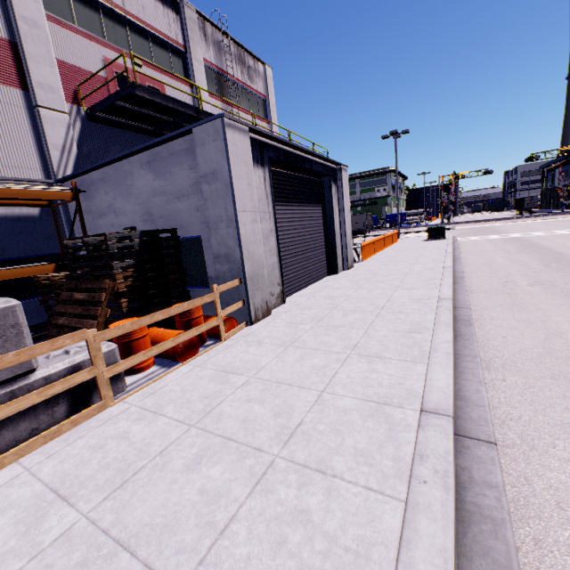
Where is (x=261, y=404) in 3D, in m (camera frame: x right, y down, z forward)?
(-0.32, 1.63, 3.87)

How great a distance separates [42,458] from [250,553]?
113 inches

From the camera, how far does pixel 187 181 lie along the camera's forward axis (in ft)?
24.6

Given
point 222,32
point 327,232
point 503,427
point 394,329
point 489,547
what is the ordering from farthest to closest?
point 222,32, point 327,232, point 394,329, point 503,427, point 489,547

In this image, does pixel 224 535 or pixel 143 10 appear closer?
pixel 224 535

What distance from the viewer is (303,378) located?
14.5 ft

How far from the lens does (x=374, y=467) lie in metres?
2.69

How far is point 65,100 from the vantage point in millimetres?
10766

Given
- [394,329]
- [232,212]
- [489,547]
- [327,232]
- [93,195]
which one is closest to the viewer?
[489,547]

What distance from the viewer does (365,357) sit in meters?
4.86

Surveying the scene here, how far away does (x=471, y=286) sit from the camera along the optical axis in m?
9.55

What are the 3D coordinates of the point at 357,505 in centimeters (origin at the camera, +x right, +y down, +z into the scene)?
(60, 182, 235)

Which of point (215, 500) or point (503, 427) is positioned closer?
point (215, 500)

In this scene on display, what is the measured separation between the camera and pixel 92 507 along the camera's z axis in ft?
8.57

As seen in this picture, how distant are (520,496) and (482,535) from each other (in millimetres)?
662

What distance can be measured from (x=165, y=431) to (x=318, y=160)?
1070 centimetres

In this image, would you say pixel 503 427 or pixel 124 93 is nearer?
pixel 503 427

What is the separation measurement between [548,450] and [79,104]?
1617cm

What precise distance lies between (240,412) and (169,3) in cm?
2037

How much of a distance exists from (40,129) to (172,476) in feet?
42.0

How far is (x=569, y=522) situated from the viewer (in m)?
2.29

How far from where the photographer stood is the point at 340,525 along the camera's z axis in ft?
7.25

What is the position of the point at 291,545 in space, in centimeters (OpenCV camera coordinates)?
(5, 193, 211)
